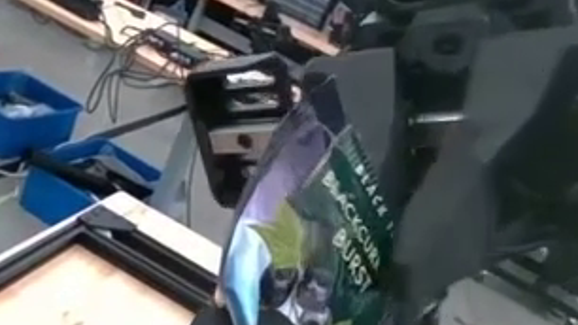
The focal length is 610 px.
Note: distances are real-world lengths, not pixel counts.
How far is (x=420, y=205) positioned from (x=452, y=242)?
1.1cm

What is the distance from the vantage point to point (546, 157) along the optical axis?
176mm

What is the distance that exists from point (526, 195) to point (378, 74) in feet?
0.170

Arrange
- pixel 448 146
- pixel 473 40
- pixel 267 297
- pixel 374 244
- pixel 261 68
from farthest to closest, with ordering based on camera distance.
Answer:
1. pixel 261 68
2. pixel 473 40
3. pixel 448 146
4. pixel 374 244
5. pixel 267 297

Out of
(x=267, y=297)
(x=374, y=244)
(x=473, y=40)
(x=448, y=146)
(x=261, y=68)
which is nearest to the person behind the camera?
(x=267, y=297)

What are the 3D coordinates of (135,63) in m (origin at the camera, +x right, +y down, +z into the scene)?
(-0.503, -0.321, 1.979)

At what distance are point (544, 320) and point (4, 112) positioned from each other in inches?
127.26

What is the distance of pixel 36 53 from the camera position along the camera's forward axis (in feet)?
11.997

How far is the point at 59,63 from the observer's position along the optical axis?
367.8cm

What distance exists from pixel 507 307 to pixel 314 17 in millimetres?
2356

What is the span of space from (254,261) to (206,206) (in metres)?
3.078

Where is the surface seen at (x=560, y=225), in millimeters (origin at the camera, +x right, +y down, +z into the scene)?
(74, 18, 182)

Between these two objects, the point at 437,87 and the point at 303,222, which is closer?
the point at 303,222

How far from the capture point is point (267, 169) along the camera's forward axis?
0.110 metres

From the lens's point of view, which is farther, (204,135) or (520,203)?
(204,135)

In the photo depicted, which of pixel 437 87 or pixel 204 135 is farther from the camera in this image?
pixel 204 135

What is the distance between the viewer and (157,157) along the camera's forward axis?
129.52 inches

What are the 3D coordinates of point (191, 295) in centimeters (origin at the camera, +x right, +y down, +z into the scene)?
(-11.5, 15.7, 70.4)

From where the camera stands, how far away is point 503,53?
0.565 feet

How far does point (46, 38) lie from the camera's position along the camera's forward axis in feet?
13.245

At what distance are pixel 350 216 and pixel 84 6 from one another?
216.1 centimetres

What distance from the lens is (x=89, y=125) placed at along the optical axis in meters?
3.232

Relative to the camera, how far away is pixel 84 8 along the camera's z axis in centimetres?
208.9
